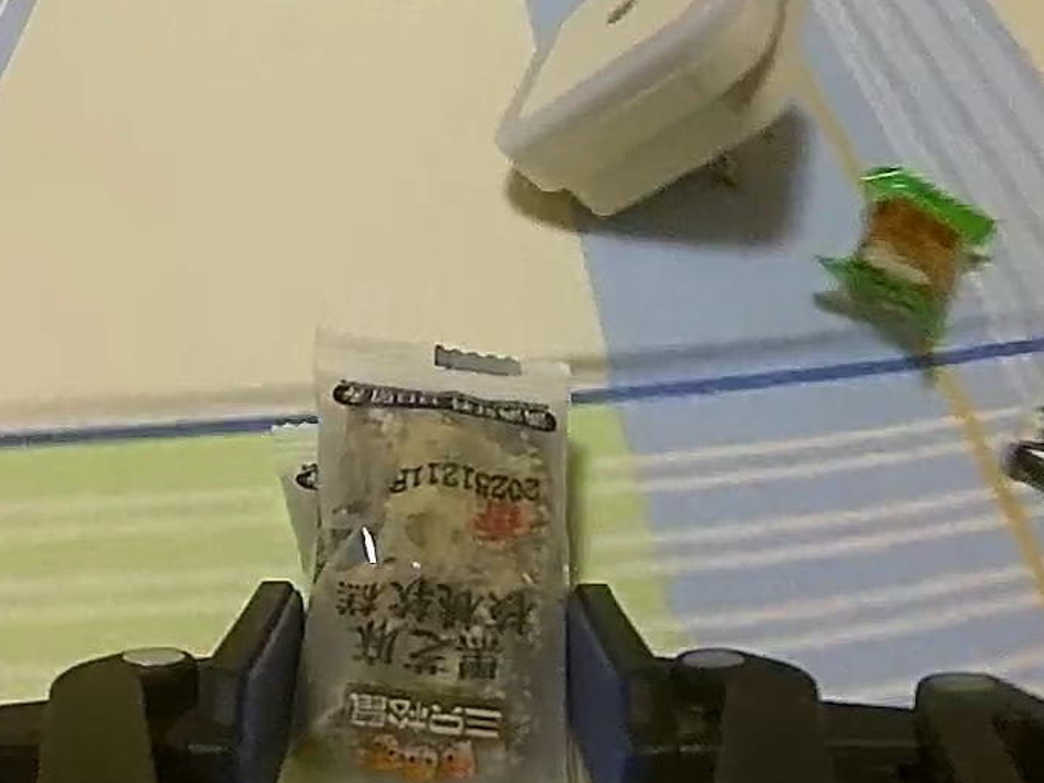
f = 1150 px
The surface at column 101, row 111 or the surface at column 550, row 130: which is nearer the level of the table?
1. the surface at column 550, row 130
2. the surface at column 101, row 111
2
